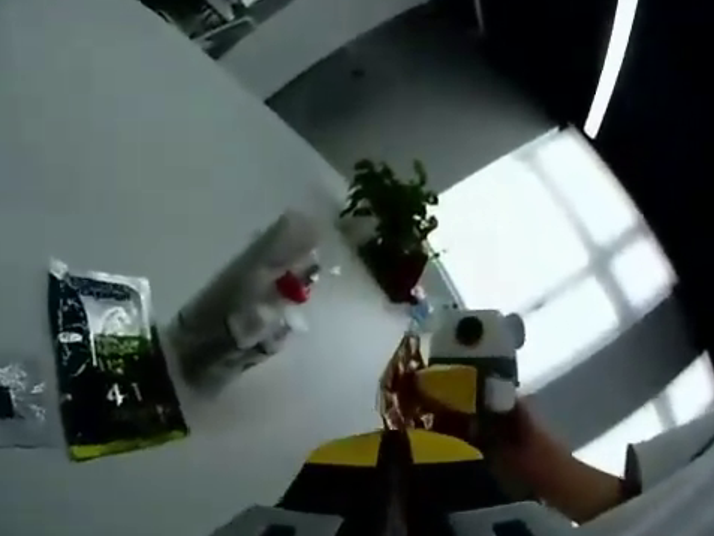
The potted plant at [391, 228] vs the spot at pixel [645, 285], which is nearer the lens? The potted plant at [391, 228], by the look of it.
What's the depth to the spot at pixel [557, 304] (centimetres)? I'd estimate 206.3 cm.
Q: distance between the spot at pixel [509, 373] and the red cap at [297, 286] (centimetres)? roughly 20.4 cm
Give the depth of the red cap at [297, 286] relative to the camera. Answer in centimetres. Depth: 29.1 cm.
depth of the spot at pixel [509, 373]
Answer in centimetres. Maybe 23.3 cm.
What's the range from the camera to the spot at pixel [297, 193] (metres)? About 0.883 m from the camera.
